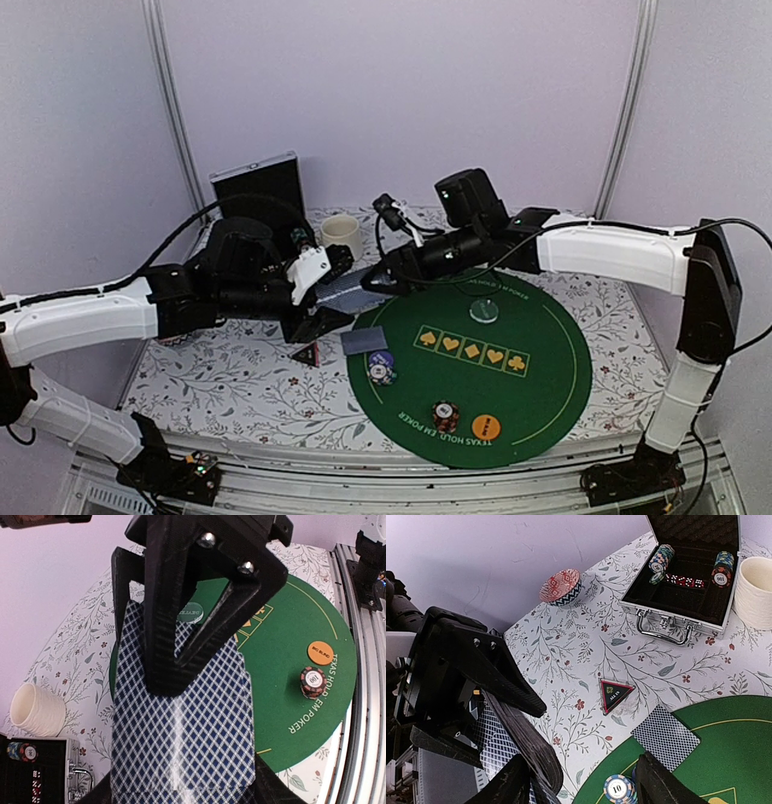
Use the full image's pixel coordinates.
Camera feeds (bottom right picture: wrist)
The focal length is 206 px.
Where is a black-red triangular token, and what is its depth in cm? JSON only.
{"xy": [614, 693], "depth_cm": 33.1}
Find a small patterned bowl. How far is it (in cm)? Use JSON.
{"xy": [561, 587], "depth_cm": 52.5}
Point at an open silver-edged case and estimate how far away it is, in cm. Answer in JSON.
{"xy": [687, 575], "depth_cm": 36.5}
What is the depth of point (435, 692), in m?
0.126
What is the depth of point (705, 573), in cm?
34.5
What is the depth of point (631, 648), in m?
0.360
